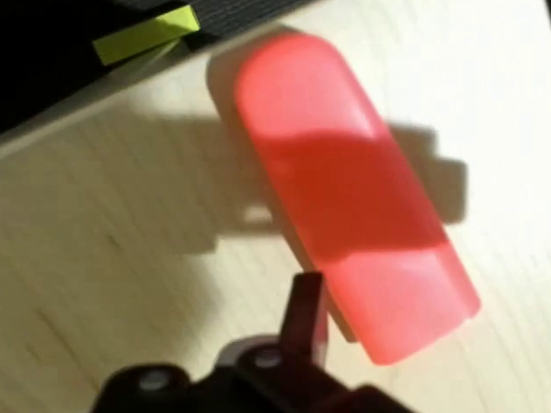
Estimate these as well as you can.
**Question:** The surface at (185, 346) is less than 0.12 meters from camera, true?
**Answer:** no

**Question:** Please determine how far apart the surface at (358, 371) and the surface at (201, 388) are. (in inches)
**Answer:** Roughly 4.8 inches.

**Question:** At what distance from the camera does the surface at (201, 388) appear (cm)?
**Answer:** 11.5 centimeters from the camera.

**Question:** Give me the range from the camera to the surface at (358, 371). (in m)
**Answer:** The depth is 0.227 meters.

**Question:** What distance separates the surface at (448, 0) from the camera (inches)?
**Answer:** 7.5 inches, roughly.

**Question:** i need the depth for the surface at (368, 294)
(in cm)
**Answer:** Somewhere near 19.6 centimeters.

